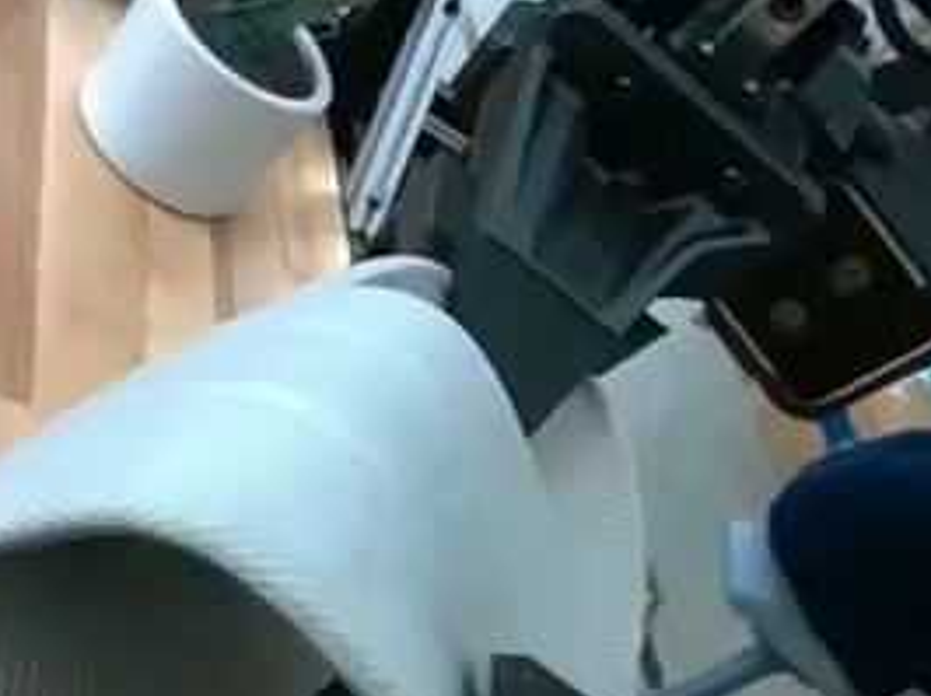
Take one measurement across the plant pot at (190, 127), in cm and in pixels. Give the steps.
Real span ≈ 9.0 cm
Edge pixels: (121, 27), (279, 159)
Span in the image = √((279 - 121)² + (159 - 27)²) = 206 px
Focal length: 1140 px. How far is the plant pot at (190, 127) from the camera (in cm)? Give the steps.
Distance from the camera = focal length · real span / span in the image = 1140 · 9.0 / 206 = 49.8 cm
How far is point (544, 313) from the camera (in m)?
0.223
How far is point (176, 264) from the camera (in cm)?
52.4
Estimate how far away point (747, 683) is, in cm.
102.0
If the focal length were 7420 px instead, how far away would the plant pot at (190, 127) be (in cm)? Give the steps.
Distance from the camera = focal length · real span / span in the image = 7420 · 9.0 / 206 = 324.2 cm
